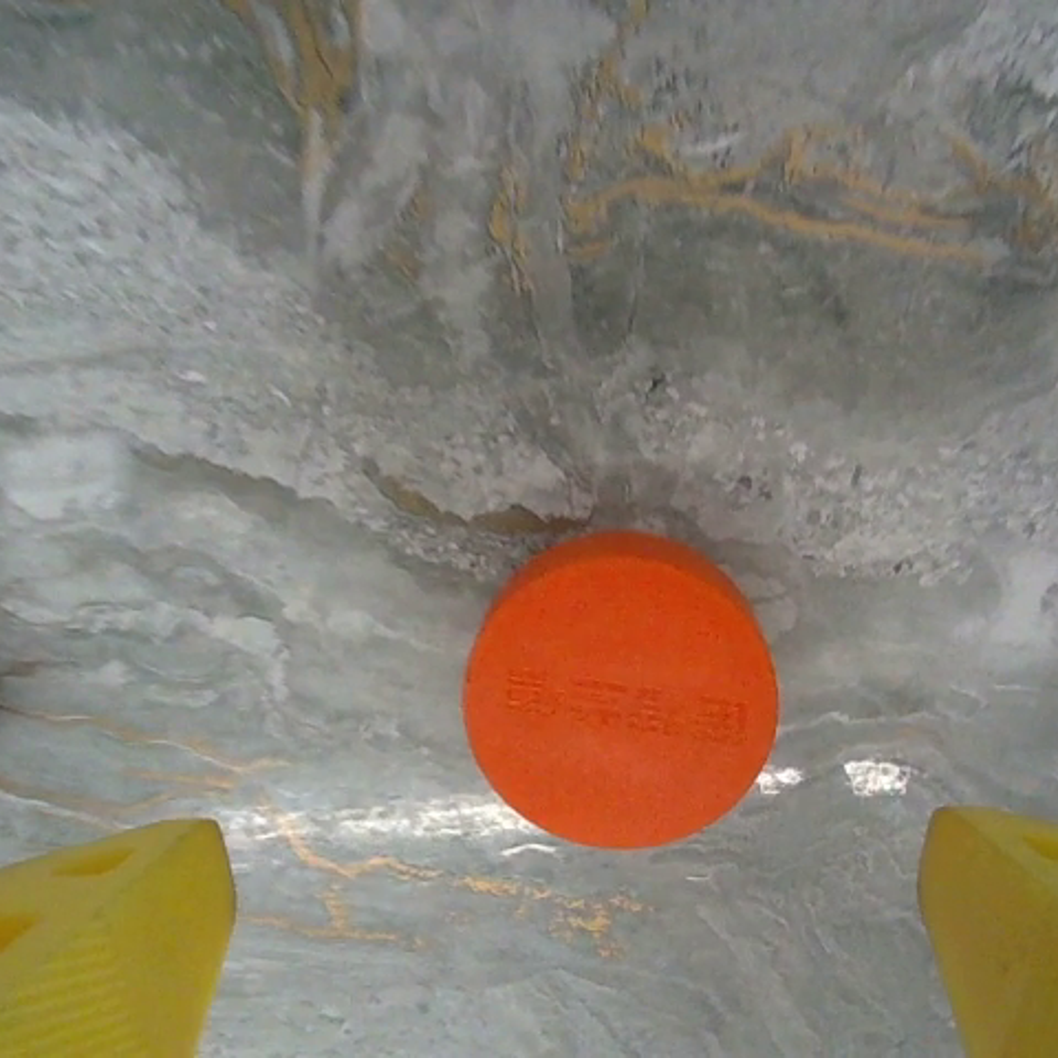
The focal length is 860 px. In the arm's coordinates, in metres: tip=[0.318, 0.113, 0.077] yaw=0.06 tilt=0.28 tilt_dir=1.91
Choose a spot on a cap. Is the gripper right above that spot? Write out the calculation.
Cap: at (620, 699)
Going straight down, the gripper lands at: (595, 706)
Error right in the image ≈ 0.003 m
Error up in the image ≈ 0.001 m
Image right, in the arm's axes = (cos(yaw), sin(yaw)) = (cos(0.06), sin(0.06)) = (0.998, 0.060)
Image up, in the arm's axes = (-sin(yaw), cos(yaw)) = (-0.060, 0.998)
Move = error right × image right + error up × image up = 0.003 × (0.998, 0.060) + 0.001 × (-0.060, 0.998) = (0.003, 0.001) m
Target = tip + move = (0.318, 0.113) + (0.003, 0.001) = (0.321, 0.114) m
Distance to move = √(0.003² + 0.001²) = 0.003 m
Lined up (within 0.02 m)? 0.003 < 0.02, so yes
